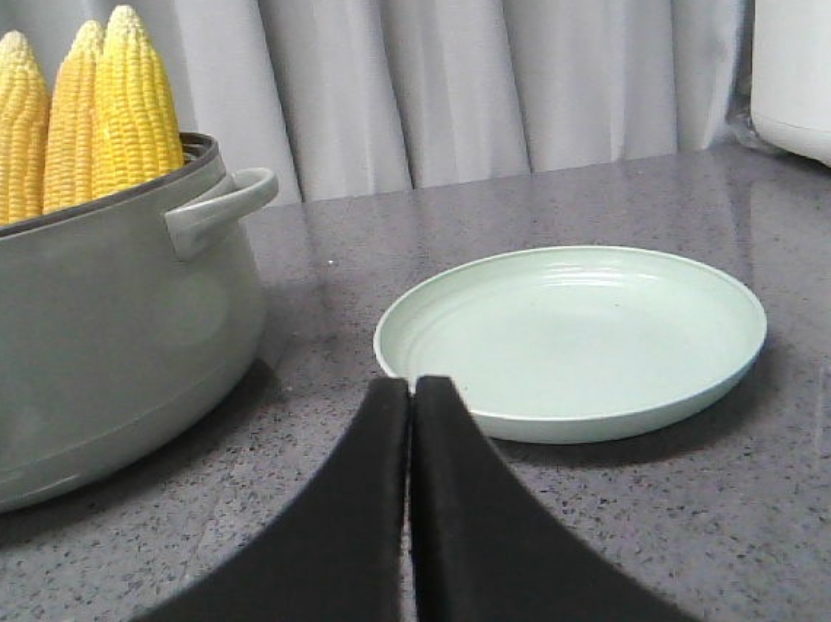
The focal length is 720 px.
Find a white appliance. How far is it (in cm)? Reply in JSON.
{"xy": [815, 35], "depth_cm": 57.6}
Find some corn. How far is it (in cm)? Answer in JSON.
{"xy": [139, 147], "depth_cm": 40.0}
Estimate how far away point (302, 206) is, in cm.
79.2
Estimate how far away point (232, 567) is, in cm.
6.6
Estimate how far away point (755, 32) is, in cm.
67.2
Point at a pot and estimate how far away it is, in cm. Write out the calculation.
Pixel: (107, 316)
Edges: (51, 214), (154, 447)
Span in pixels = √((154 − 51)² + (447 − 214)²) = 255 px
Physical span ≈ 11.9 cm
Distance = focal length × physical span ÷ span in pixels = 720 × 11.9 ÷ 255 = 33.6 cm
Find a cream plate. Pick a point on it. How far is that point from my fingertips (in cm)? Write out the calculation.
Where the fingertips would meet: pixel (413, 428), depth ≈ 12.0 cm
Cream plate: pixel (569, 344), depth ≈ 39.8 cm
Ahead = object depth − fingertip depth = 39.8 − 12.0 = 27.8 cm
Right of the fingertips ≈ 8.6 cm
Down from the fingertips ≈ 2.3 cm
Distance = √(ahead² + right² + down²) = √(27.8² + 8.6² + 2.3²) = 29.2 cm
